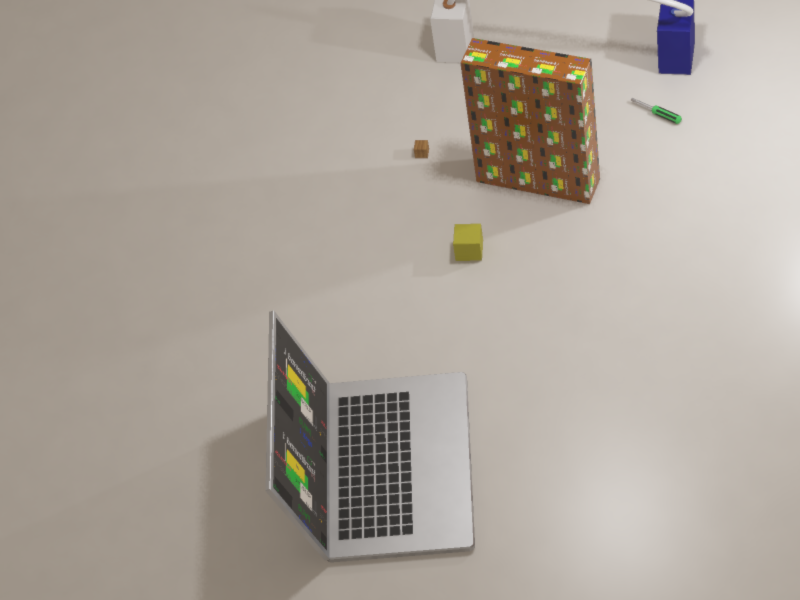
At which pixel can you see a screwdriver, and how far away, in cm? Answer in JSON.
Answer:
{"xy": [660, 112], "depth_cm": 386.2}

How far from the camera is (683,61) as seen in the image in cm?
390.3

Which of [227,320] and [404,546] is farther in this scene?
[227,320]

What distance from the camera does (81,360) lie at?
368.9cm

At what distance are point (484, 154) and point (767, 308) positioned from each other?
1.752 ft

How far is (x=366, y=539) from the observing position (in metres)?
3.395

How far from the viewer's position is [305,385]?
3483 mm

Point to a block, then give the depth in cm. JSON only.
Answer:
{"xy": [468, 242], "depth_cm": 369.3}

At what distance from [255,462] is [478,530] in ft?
1.222

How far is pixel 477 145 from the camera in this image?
3755 mm

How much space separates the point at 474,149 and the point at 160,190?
1.809ft

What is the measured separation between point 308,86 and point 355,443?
790mm

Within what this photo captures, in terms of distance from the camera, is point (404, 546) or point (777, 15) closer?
point (404, 546)

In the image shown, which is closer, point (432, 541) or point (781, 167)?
point (432, 541)

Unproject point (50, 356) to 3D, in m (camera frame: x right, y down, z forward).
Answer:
(-0.565, 0.091, 3.701)

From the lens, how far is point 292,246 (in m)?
3.789

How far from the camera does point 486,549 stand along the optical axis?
3.374 metres

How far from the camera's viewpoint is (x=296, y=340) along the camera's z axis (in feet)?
11.484

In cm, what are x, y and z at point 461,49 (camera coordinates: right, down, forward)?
(10.7, -43.5, 398.2)
